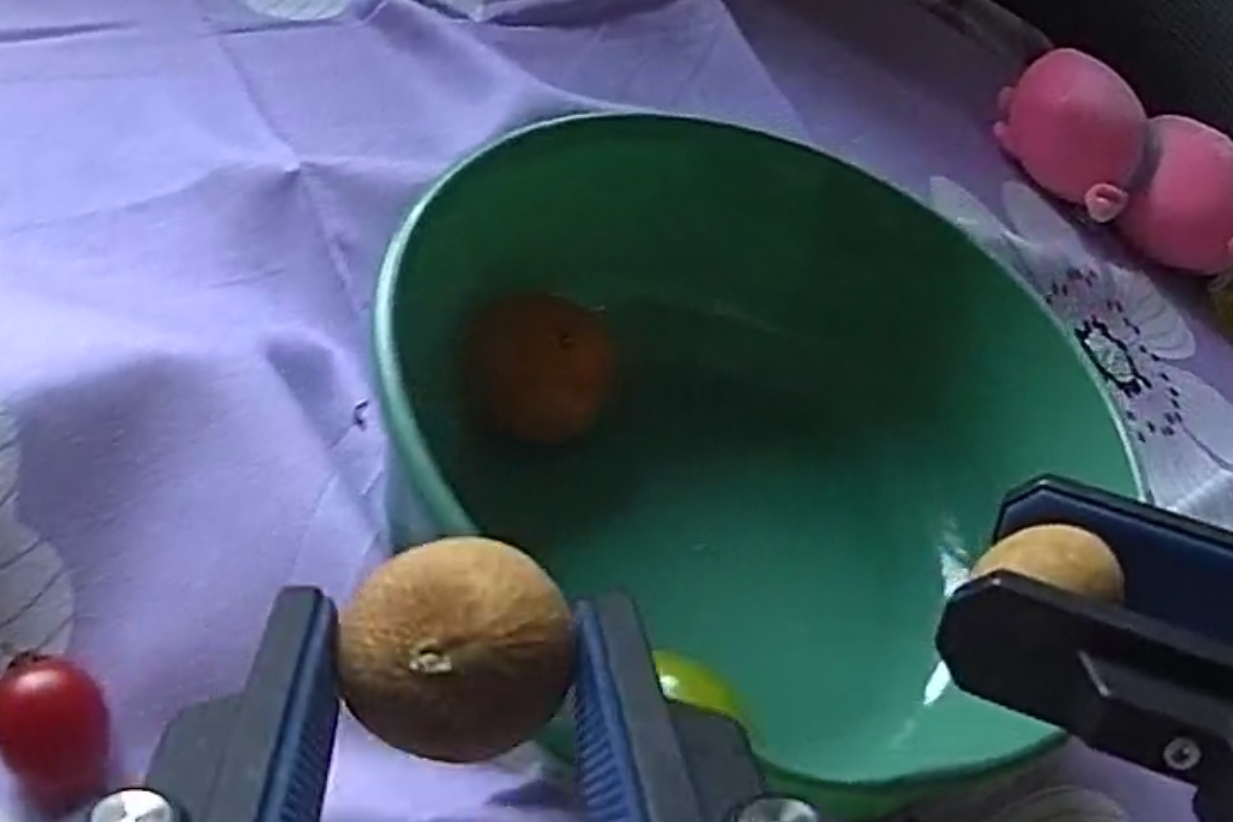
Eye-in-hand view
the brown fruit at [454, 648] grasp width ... 2.6 cm
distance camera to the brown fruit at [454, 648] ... 10.8 cm
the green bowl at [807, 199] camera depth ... 31.3 cm
